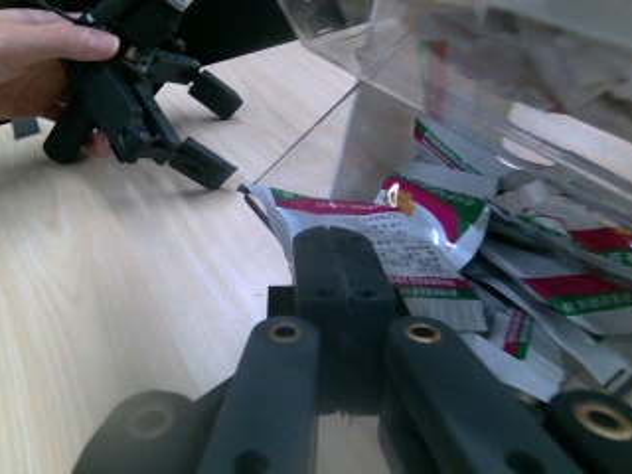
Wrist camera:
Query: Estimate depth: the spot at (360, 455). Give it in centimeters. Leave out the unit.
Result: 17.5
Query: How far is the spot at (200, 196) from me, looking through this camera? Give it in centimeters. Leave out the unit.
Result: 29.3
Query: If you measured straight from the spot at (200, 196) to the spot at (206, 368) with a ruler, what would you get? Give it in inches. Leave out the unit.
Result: 5.2
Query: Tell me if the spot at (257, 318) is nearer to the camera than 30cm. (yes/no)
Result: Yes
